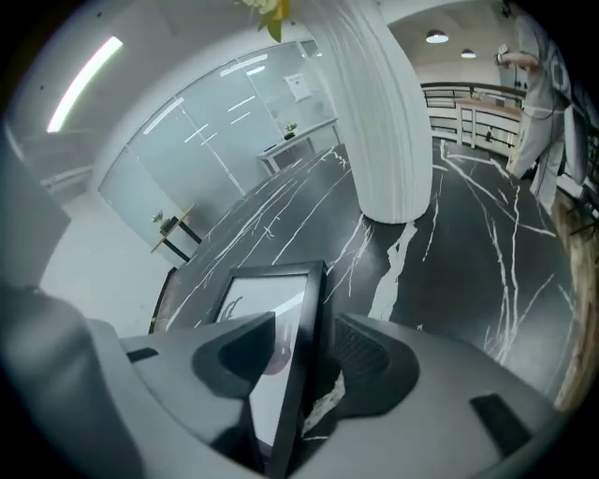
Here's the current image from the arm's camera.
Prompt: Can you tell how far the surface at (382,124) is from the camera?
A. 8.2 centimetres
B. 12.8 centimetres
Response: A.

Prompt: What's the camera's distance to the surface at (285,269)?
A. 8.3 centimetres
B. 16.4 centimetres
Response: B.

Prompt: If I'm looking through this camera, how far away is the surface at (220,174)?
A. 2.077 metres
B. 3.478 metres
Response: A.

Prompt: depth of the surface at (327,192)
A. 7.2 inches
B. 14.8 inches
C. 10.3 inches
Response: C.

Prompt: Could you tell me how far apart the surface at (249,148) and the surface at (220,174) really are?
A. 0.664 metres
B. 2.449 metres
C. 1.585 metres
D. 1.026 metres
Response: A.

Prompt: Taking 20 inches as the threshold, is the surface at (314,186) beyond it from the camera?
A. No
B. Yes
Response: A.

